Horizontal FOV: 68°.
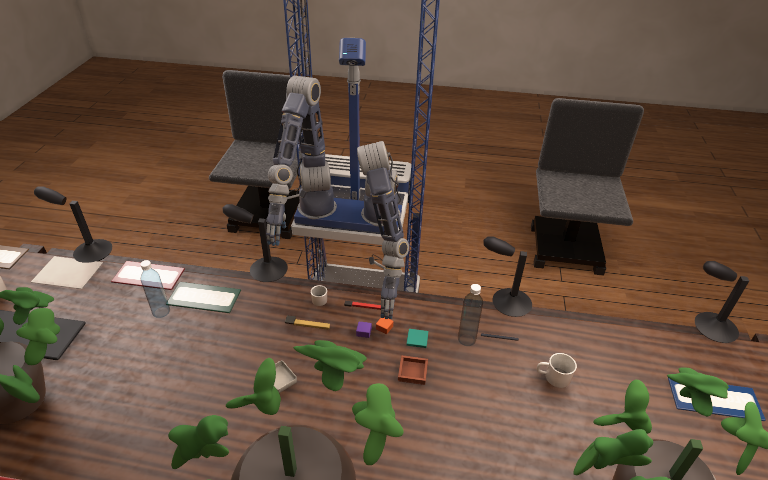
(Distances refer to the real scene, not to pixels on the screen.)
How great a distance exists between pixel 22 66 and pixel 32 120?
0.561 metres

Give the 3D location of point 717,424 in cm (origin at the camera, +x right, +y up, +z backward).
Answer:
(108.3, -59.9, -184.2)

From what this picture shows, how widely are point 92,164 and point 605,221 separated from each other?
146.12 inches

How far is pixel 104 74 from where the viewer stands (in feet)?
18.462

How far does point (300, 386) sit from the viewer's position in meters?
1.920

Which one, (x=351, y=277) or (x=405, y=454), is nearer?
(x=405, y=454)

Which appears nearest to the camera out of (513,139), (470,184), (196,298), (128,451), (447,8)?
(128,451)

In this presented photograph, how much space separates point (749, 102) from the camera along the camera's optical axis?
5.247 metres

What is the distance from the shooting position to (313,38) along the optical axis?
548.9 centimetres

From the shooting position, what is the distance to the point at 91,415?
181.7 cm

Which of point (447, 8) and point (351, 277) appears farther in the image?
point (447, 8)

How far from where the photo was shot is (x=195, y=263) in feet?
11.551

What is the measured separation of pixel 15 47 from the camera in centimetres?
492.2

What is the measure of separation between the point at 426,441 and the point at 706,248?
2862 millimetres

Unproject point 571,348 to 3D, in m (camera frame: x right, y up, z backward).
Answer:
(0.685, -0.396, -2.073)

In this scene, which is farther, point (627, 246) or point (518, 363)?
point (627, 246)

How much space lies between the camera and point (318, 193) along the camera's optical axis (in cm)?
229.6

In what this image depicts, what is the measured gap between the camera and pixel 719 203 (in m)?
4.143

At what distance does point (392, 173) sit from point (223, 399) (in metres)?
1.024

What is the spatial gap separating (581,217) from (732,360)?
51.89 inches

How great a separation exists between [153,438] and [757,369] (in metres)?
2.065

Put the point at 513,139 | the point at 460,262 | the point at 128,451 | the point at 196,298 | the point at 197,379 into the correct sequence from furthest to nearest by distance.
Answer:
the point at 513,139, the point at 460,262, the point at 196,298, the point at 197,379, the point at 128,451

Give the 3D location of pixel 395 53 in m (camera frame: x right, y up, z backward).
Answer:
(0.111, 1.795, -5.460)
